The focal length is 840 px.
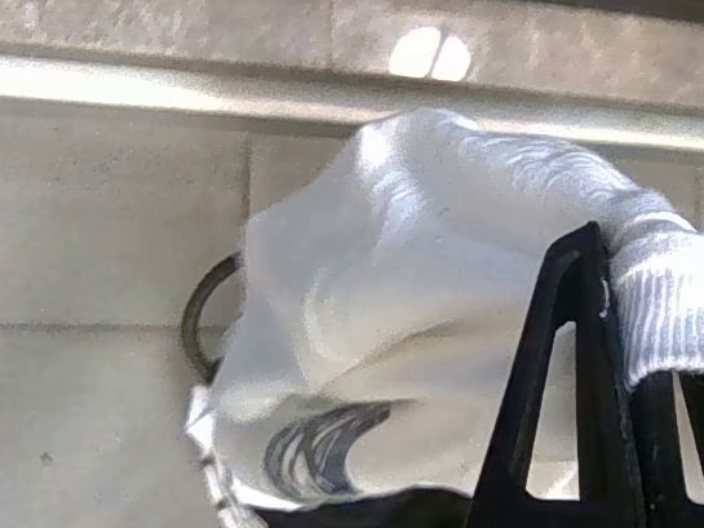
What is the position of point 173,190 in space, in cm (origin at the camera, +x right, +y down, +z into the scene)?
(-19.1, -8.3, 102.0)

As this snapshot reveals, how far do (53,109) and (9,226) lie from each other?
136 millimetres

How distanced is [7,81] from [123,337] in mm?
302

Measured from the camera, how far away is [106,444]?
101.1cm

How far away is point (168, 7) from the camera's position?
0.861 metres

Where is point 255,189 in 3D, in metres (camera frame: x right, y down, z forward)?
(-0.104, -0.087, 1.028)

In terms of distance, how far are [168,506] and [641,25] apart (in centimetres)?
74.5

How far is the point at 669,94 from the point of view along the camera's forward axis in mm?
827

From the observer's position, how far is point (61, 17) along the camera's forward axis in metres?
0.859

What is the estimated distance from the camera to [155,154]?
1017 millimetres

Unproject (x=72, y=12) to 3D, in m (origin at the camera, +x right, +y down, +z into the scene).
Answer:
(-0.249, -0.234, 0.859)

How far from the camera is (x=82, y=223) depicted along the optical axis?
1008 mm

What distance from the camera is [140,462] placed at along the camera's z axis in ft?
3.327

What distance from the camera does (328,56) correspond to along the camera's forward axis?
860 mm

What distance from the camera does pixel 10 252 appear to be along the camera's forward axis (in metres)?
0.999
